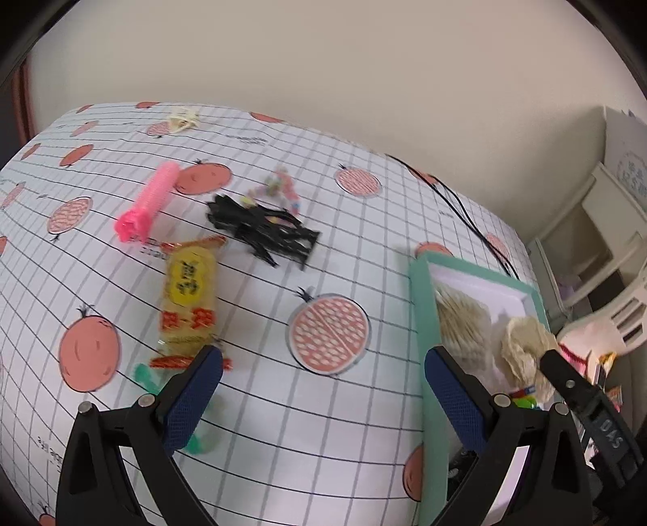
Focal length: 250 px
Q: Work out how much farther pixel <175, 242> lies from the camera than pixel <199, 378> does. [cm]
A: By about 10.9 cm.
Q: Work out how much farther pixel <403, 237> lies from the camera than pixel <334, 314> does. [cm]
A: By about 7.8 cm.
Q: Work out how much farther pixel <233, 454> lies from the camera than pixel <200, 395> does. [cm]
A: By about 3.9 cm.
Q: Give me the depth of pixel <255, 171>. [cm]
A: 27.2 cm.
